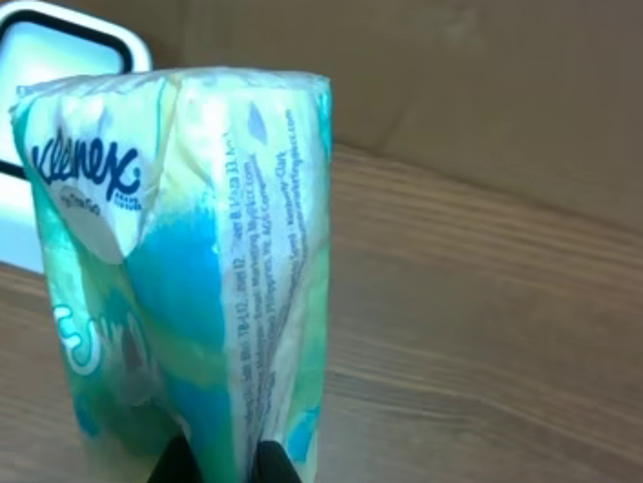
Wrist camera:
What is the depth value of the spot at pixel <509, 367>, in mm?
376 millimeters.
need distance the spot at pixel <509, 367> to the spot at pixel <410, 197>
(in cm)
My estimate is 12.5 centimeters.
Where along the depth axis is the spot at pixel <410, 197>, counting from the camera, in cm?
41.3 centimeters.
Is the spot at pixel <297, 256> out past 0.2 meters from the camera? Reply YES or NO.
NO
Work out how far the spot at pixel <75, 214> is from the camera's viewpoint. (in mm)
It's about 76 millimeters away.
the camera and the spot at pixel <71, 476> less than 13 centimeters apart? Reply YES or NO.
NO
